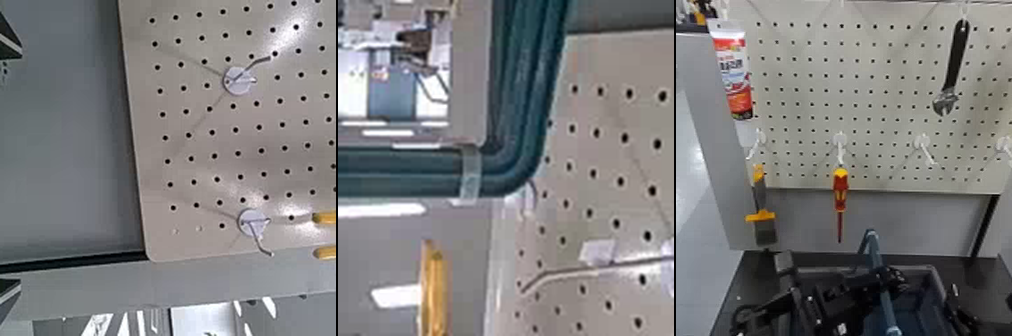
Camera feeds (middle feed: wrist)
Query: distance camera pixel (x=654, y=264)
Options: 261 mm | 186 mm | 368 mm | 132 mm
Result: 368 mm
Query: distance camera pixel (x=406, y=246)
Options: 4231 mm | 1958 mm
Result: 4231 mm
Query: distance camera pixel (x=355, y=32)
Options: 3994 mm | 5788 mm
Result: 5788 mm
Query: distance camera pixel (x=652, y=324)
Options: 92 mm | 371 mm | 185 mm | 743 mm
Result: 371 mm
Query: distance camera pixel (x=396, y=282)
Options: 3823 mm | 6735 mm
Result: 3823 mm
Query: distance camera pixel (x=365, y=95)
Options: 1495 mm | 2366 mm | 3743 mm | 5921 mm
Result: 5921 mm
